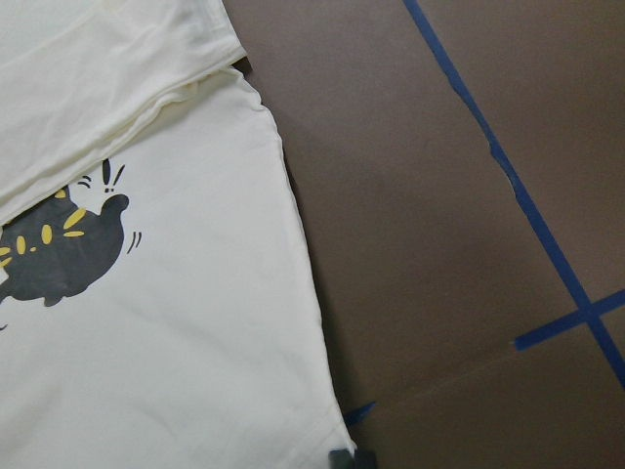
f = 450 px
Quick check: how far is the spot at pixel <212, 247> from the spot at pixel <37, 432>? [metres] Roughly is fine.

0.23 m

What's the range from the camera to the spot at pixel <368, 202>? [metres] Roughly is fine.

0.37 m

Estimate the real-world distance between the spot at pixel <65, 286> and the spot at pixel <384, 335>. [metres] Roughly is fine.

0.29 m

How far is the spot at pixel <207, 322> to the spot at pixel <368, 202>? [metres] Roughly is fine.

0.17 m

